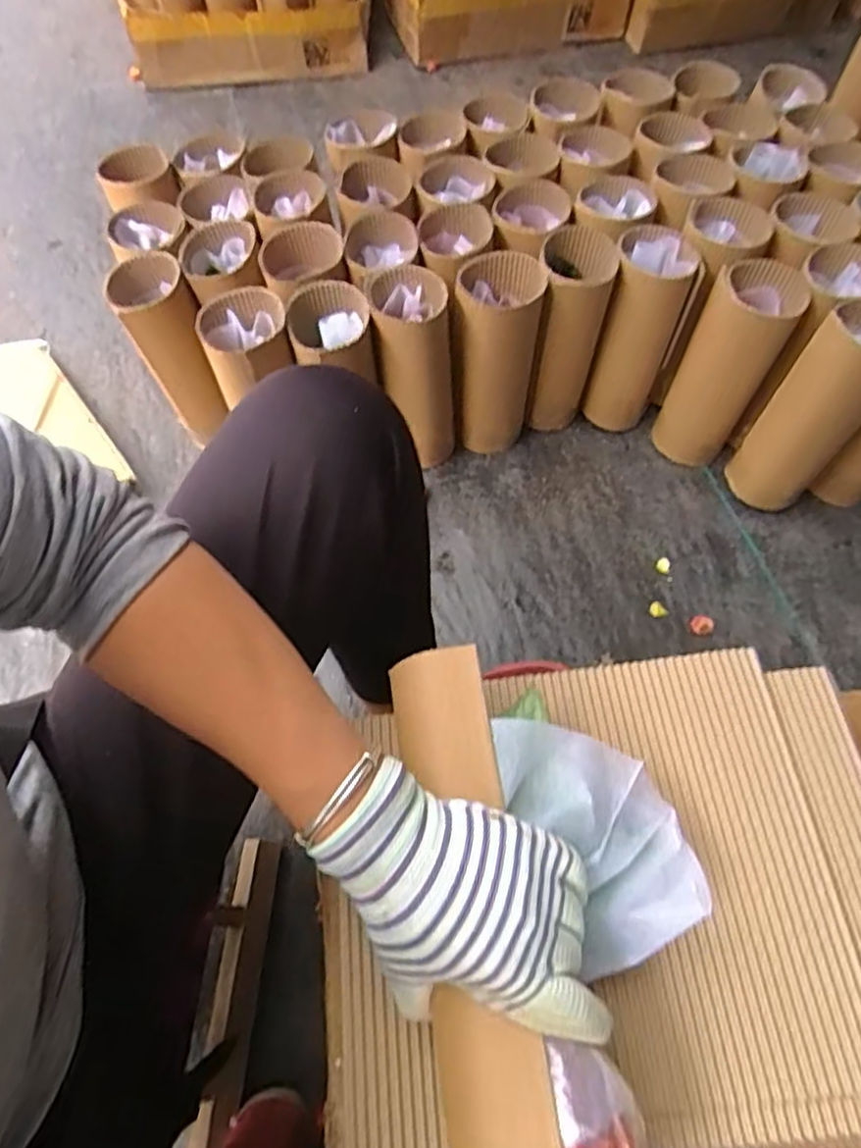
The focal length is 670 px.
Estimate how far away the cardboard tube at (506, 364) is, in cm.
83.3
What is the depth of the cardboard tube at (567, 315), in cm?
85.2
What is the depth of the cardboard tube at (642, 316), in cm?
85.8
